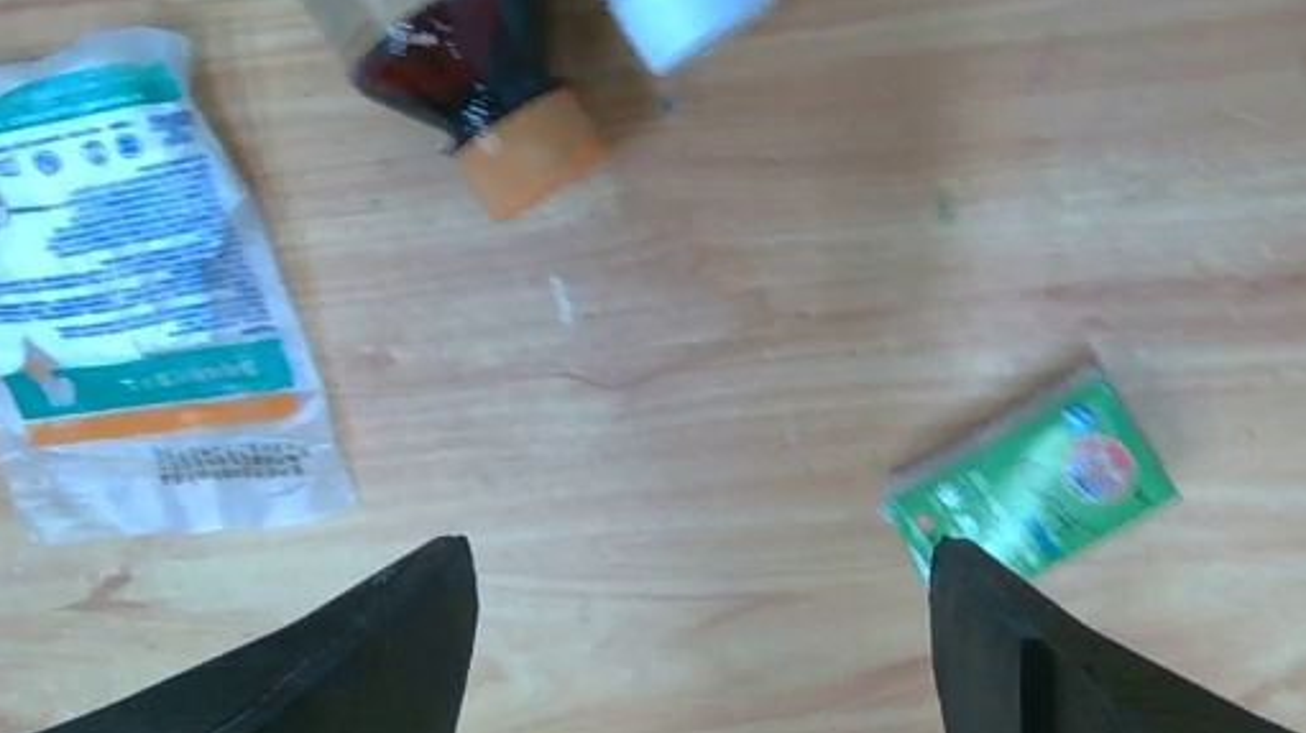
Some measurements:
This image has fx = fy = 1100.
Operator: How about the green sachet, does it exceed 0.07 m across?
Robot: no
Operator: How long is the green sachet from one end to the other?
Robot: 0.057 m
